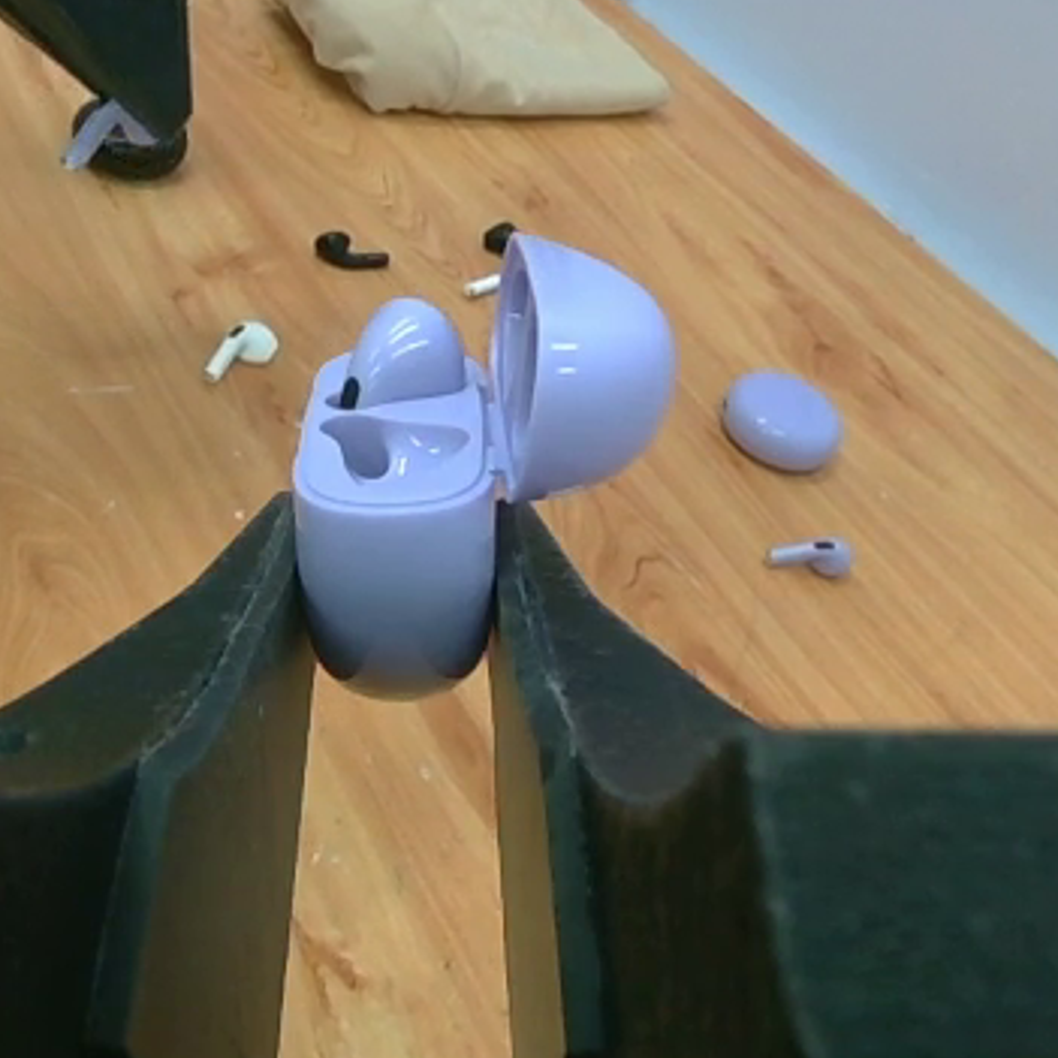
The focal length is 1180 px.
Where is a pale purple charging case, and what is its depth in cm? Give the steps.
Position in the image: (399, 477)
Edges: (311, 626), (599, 262)
Span in the image = √((599 - 311)² + (626 - 262)²) = 464 px
Real span ≈ 4.7 cm
Distance = focal length · real span / span in the image = 1180 · 4.7 / 464 = 12.0 cm
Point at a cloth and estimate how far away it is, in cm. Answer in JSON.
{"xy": [486, 40], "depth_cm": 66.4}
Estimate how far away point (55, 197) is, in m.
0.484
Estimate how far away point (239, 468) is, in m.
0.394
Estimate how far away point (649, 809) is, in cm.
4.2
